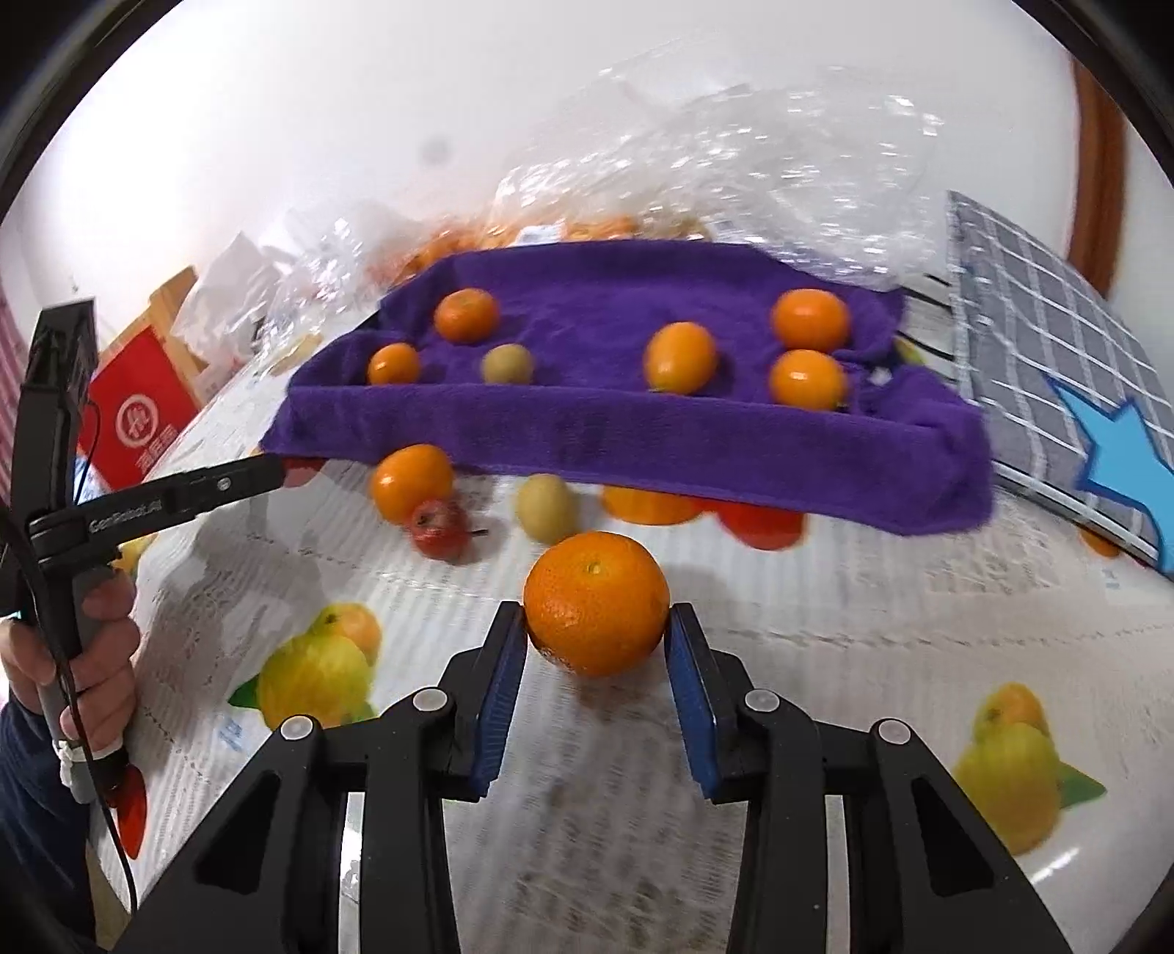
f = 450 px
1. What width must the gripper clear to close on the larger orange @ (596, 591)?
Around 3.7 cm across.
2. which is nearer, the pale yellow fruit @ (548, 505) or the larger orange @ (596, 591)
The nearer one is the larger orange.
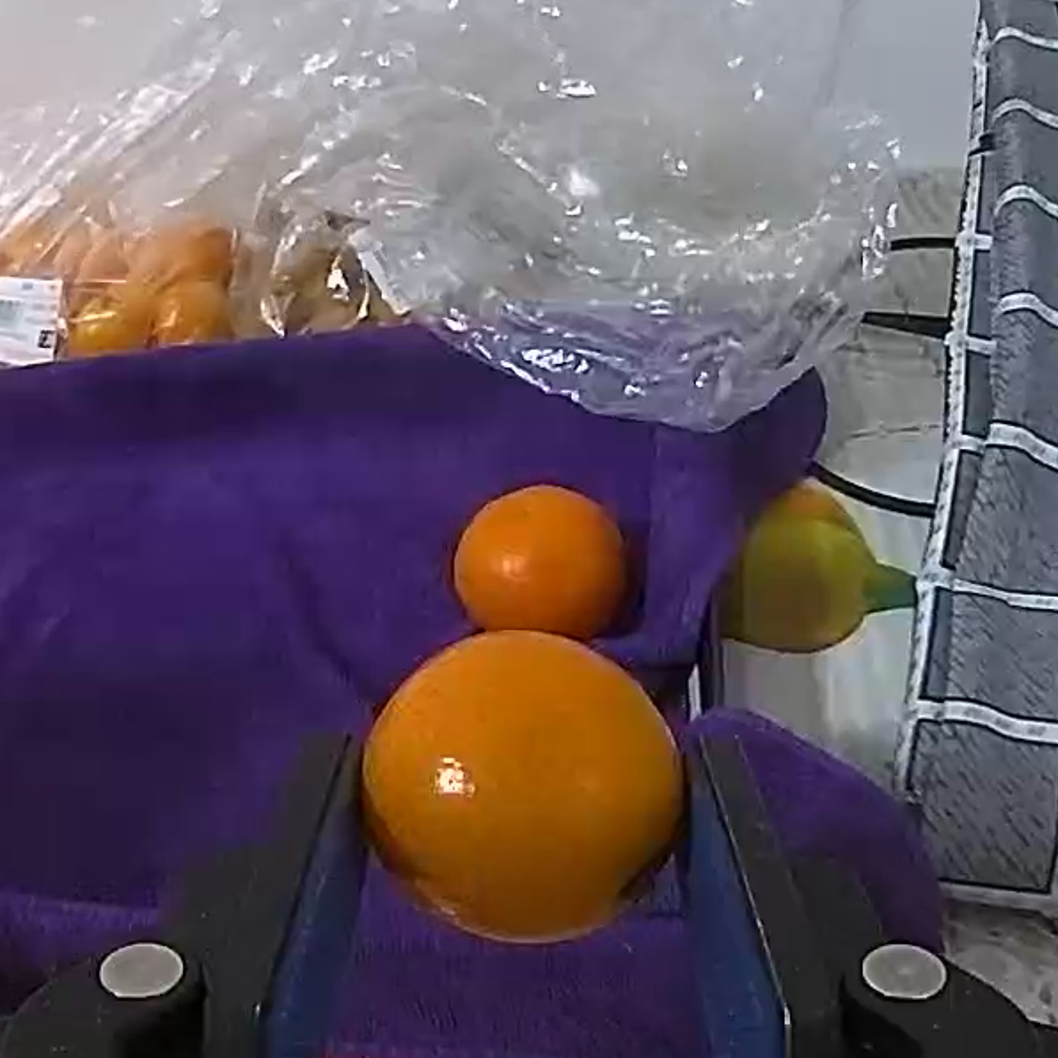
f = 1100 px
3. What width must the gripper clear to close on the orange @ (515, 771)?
Around 3.2 cm across.
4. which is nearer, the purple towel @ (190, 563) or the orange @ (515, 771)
The nearer one is the orange.
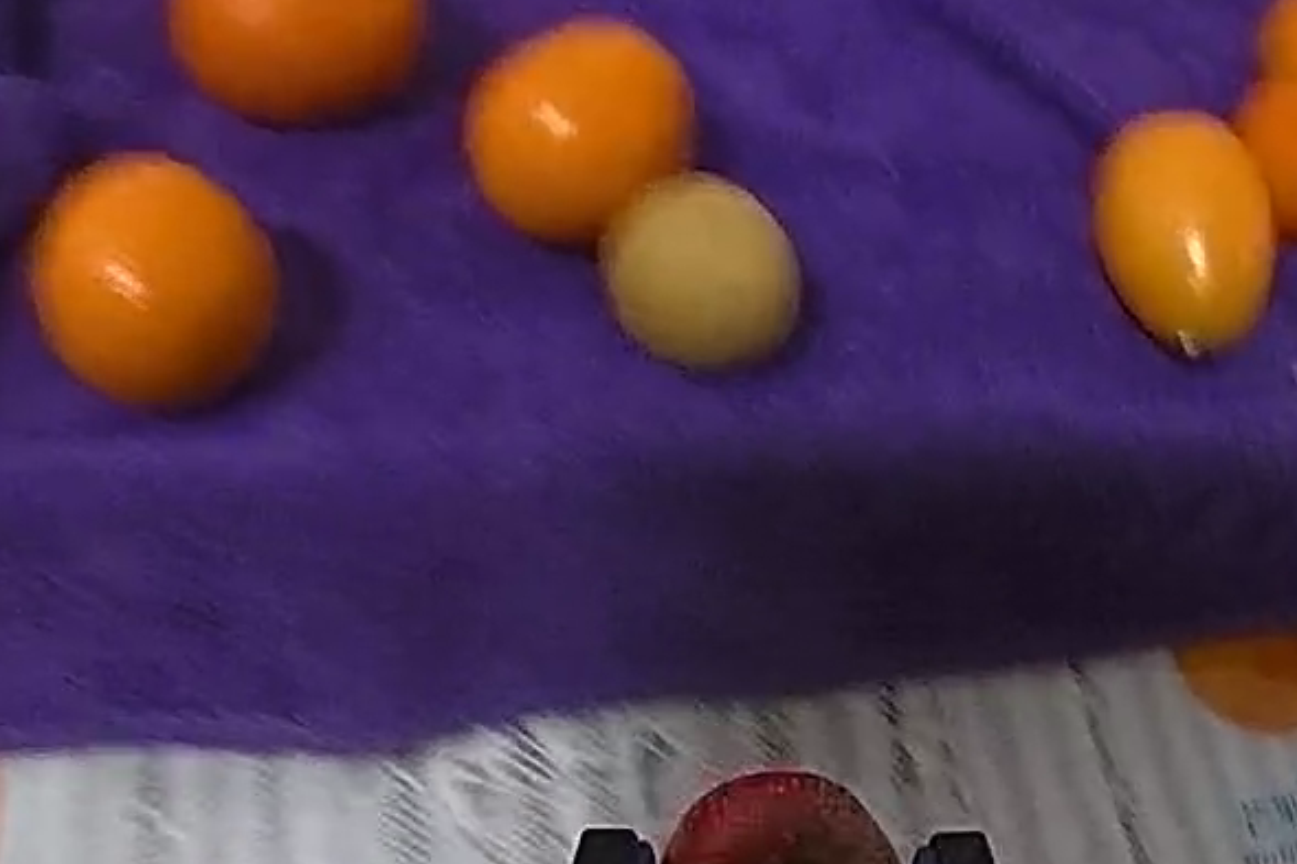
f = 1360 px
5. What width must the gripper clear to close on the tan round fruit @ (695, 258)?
Around 2.6 cm across.
